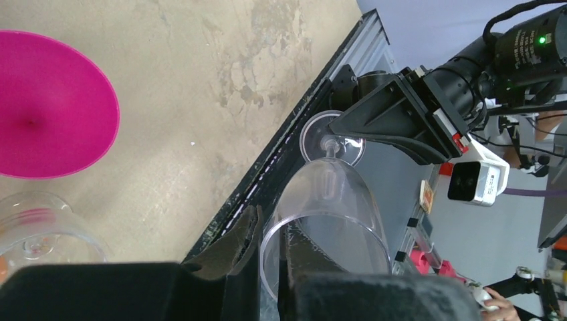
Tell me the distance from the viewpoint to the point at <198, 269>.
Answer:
That's 69 mm.
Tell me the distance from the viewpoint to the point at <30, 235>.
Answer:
That's 152 mm.
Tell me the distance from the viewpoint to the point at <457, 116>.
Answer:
That's 270 mm.
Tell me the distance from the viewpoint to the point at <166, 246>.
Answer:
That's 375 mm.
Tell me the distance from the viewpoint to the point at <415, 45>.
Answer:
That's 718 mm.
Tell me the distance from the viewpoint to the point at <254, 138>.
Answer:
That's 470 mm.
